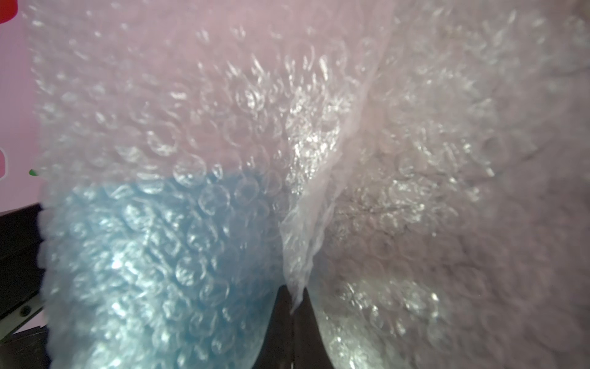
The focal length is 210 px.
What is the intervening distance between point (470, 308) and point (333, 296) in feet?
0.17

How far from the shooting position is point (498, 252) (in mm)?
65

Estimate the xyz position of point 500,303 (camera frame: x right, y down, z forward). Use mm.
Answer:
(66, 36, 65)

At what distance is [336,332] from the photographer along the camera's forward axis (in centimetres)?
10.2

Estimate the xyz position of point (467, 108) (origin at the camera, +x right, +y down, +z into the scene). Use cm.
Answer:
(5.7, -2.2, 6.7)

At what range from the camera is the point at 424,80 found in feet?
0.24

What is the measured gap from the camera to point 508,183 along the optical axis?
0.06 m

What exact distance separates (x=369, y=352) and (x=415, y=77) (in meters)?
0.11

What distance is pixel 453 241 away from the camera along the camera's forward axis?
0.07 meters

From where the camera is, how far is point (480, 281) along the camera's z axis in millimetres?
68

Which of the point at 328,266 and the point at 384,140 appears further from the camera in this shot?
the point at 328,266

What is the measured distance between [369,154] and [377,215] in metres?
0.02

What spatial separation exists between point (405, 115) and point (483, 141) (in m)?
0.03

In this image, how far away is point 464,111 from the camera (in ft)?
0.22

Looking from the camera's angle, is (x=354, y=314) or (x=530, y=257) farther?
(x=354, y=314)

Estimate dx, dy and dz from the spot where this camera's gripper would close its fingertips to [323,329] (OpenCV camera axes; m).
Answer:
(0.016, 0.021, 0.012)

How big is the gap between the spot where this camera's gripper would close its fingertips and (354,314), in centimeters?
2.9

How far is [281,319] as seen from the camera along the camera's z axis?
0.07 meters

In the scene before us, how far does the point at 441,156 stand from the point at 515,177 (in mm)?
19

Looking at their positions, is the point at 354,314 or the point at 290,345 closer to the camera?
the point at 290,345

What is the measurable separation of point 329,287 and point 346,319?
1.5 centimetres

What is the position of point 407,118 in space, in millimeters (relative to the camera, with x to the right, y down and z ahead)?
(43, -22, 77)

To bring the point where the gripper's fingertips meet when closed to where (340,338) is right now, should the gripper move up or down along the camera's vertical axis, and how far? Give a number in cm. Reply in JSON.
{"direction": "down", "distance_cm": 2.1}

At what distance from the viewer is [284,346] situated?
0.205 ft
